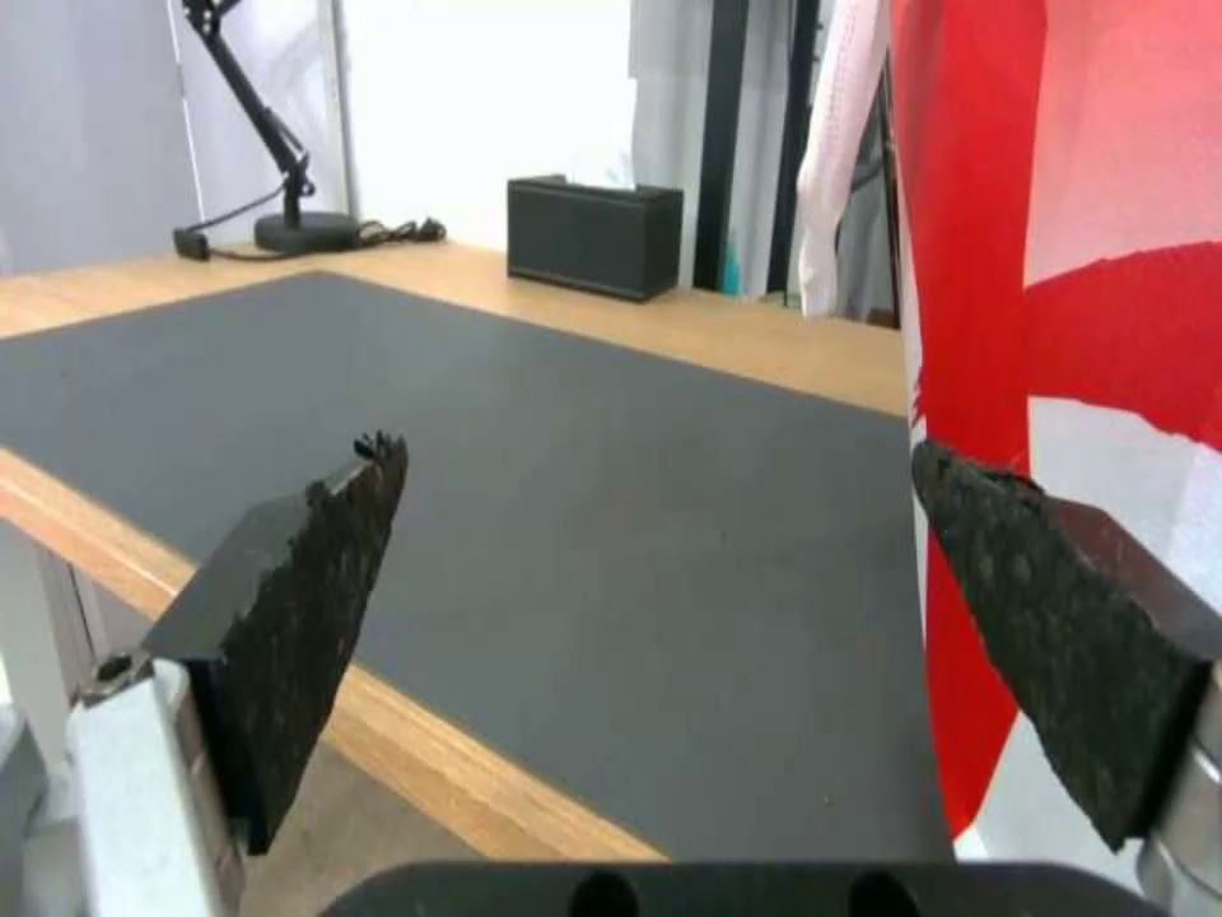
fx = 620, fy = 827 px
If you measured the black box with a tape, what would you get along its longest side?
About 22.3 cm.

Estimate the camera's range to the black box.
About 75.6 cm.

